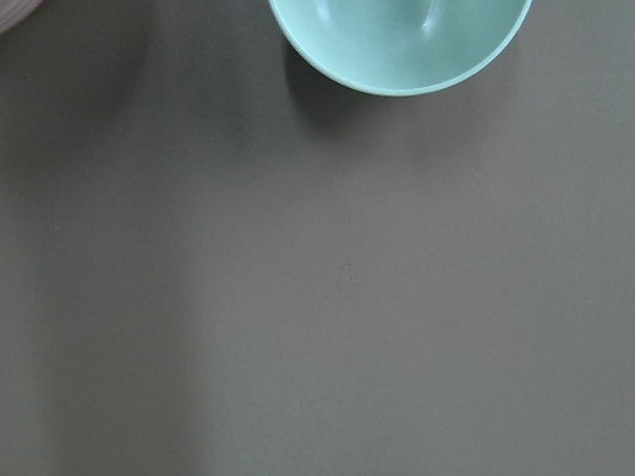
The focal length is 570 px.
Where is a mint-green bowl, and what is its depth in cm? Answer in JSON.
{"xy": [390, 16], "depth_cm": 32.7}
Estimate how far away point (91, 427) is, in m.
0.35
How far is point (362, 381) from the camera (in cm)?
34.7
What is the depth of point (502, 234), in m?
0.34
